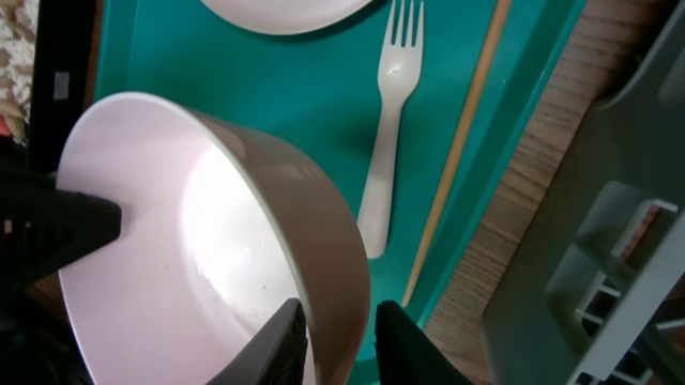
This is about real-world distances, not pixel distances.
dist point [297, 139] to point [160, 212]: 118mm.
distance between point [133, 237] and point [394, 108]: 153mm.
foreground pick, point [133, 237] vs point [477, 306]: Point [133, 237].
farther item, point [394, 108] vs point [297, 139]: Point [297, 139].
